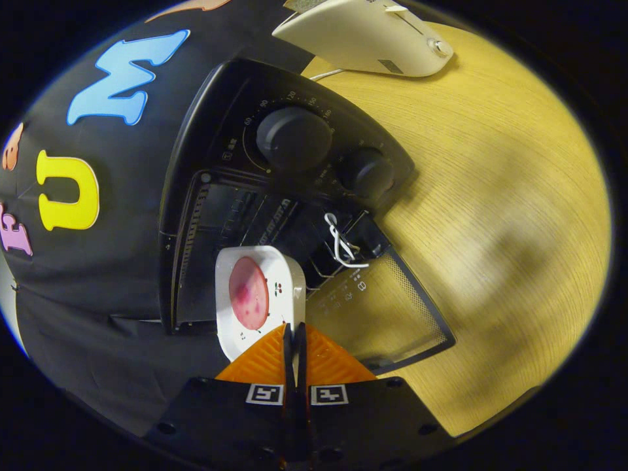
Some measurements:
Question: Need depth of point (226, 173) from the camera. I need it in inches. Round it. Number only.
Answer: 4

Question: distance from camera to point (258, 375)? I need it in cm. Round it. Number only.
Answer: 7

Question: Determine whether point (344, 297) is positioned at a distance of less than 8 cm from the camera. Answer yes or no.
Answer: No.

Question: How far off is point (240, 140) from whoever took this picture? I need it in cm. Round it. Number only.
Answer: 8

